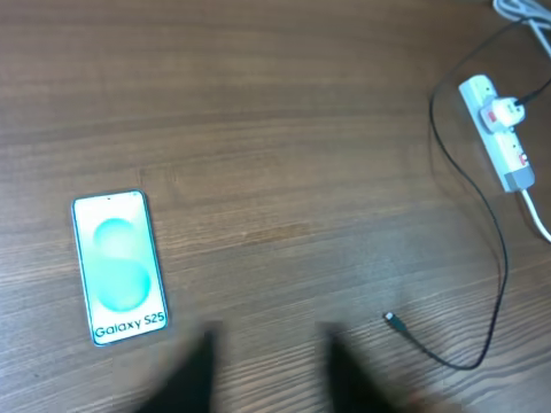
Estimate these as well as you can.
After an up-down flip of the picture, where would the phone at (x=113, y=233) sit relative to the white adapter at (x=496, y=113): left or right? left
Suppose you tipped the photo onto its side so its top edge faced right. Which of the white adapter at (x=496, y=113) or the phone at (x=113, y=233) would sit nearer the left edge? the phone
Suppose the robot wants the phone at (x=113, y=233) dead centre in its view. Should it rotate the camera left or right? left
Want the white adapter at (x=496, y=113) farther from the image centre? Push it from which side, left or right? left
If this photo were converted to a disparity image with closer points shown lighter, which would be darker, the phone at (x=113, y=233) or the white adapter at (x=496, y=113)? the white adapter
